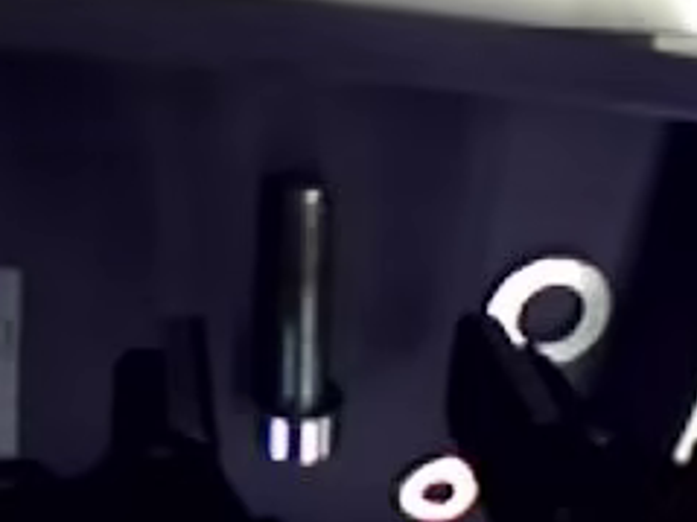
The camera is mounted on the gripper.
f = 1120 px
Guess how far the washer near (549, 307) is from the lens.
Roughly 202 mm
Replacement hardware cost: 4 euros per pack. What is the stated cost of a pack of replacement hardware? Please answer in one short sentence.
The stated cost is 4 euros per pack.
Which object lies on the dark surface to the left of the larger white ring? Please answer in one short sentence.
A metallic bolt lies on the dark surface to the left of the larger white ring.
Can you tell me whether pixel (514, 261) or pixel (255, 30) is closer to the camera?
Pixel (255, 30)
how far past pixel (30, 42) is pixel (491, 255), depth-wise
Roughly 56 mm
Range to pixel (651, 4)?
Roughly 183 mm
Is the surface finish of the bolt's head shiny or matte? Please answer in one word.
Shiny
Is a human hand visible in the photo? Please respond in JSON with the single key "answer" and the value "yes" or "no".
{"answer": "no"}
